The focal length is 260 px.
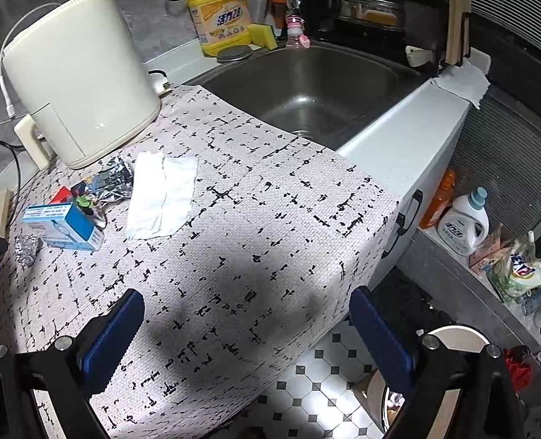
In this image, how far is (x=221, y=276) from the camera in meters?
0.22

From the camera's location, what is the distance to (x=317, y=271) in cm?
20.7

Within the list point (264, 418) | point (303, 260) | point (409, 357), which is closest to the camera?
point (409, 357)

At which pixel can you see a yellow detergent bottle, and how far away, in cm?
[220, 13], 44.7 cm

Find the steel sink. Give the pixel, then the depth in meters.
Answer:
[314,89], 0.572 meters

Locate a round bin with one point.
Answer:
[461,338]

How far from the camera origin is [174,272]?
0.22 meters

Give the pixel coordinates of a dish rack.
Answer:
(394, 9)

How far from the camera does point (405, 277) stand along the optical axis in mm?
1038

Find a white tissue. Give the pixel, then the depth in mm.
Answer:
(163, 195), 278 mm

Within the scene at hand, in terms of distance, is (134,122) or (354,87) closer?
(134,122)

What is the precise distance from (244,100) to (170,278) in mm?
451

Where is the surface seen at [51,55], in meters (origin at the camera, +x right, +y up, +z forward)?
(-0.272, 0.211, 0.190)

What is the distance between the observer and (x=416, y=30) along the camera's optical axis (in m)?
0.34

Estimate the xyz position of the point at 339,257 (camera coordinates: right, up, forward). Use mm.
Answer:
(58, -31, 212)

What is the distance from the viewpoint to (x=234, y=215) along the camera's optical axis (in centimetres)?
25.1

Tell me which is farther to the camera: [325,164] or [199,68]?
[199,68]

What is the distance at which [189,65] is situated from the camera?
530 millimetres

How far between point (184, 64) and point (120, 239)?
1.625 feet

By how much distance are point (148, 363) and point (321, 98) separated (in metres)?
0.62

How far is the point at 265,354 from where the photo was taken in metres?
0.22

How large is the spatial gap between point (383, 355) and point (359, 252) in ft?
0.48
